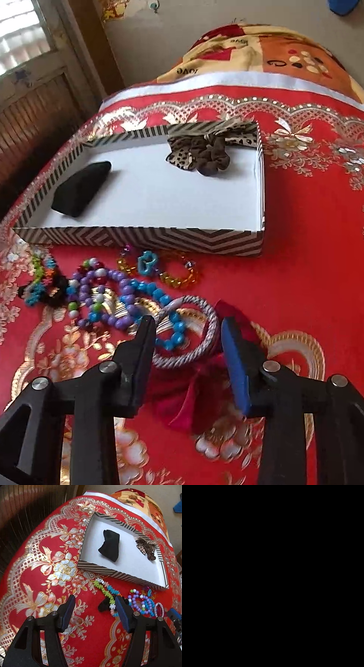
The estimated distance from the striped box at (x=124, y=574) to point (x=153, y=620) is 12.4 centimetres.
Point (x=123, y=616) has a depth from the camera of 8.0 centimetres.
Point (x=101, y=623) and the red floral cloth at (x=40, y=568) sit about 17.8 centimetres from each other.
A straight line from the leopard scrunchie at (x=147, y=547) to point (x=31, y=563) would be 39.0 centimetres long.
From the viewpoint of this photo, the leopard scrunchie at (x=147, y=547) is 28.1 centimetres away.
